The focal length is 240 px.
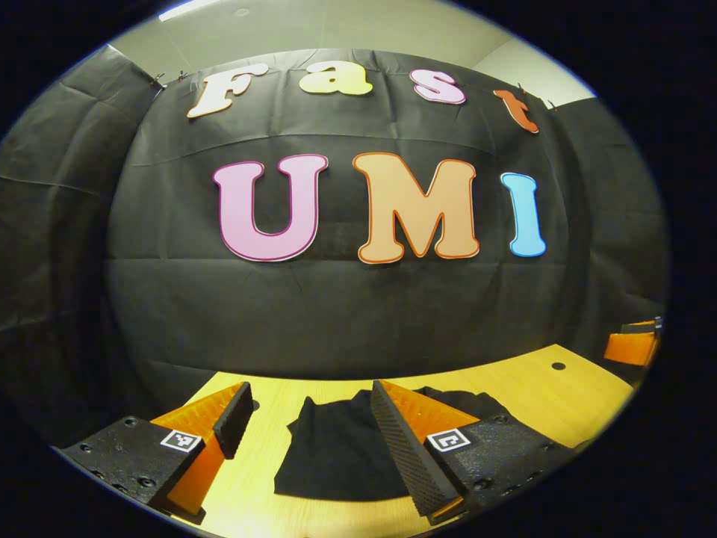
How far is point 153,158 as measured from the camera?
1.600 feet

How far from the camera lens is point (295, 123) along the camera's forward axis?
0.526 meters

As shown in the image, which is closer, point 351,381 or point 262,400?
point 262,400

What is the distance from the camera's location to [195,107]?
498 mm

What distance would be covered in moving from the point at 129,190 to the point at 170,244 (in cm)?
33.8

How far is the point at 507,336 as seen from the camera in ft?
1.944

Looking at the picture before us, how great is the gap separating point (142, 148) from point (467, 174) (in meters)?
1.098

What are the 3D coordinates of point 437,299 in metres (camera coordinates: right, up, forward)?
(0.198, -0.083, 0.565)

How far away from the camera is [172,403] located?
0.467 m

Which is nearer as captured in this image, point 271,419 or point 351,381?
point 271,419

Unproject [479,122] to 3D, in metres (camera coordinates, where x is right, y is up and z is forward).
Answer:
(0.440, 0.549, 0.575)

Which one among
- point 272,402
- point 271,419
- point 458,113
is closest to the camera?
point 271,419

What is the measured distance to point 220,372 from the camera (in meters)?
0.483

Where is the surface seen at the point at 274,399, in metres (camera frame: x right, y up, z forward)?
(-0.162, -0.312, 0.403)

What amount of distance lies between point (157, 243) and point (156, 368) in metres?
0.443

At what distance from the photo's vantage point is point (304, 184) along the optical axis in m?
0.527

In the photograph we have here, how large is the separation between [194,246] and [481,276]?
0.761m

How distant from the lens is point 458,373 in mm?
552

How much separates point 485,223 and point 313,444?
677 mm

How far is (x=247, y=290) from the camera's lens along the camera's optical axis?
51.8 centimetres

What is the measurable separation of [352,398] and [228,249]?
488 mm

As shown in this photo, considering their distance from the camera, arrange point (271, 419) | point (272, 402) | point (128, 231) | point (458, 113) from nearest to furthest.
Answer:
1. point (271, 419)
2. point (272, 402)
3. point (128, 231)
4. point (458, 113)

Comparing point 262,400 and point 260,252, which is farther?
point 260,252
